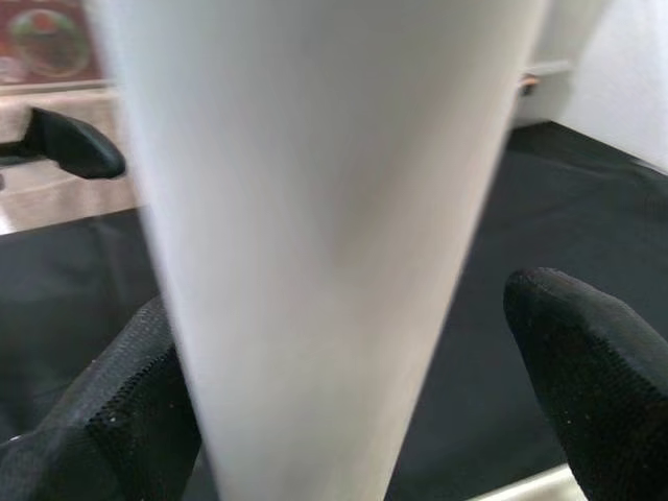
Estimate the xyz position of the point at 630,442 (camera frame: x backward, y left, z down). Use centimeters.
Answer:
(-6.0, -4.2, 2.8)

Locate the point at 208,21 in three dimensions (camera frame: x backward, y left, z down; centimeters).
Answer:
(-4.1, 1.2, -2.2)

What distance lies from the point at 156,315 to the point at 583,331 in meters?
0.073

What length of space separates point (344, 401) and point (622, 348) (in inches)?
1.70

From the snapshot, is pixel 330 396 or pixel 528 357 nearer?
pixel 330 396

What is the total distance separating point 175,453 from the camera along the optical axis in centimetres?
6.8

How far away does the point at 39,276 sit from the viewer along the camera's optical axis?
1.129ft

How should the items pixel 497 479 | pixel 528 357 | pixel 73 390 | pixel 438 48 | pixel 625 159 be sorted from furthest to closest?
pixel 625 159
pixel 497 479
pixel 528 357
pixel 73 390
pixel 438 48

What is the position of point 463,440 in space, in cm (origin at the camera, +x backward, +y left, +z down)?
(-25.1, -7.7, 11.5)

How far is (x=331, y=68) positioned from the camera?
4.2 centimetres

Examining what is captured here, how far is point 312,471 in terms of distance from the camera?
0.073 m

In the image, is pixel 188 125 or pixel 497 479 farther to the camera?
pixel 497 479

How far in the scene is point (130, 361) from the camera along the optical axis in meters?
0.064

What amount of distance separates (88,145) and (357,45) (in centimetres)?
21.4

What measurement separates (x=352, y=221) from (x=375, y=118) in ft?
0.040

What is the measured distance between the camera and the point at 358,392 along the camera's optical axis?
0.210ft

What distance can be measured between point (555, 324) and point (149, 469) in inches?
2.84

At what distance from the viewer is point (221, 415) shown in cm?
6.6

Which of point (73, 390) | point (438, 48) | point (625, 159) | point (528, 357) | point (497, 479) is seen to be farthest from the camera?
point (625, 159)

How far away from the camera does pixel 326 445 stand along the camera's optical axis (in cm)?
6.9

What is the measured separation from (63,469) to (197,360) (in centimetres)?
2.0

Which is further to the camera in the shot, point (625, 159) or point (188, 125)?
point (625, 159)

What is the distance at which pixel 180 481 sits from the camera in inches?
2.78
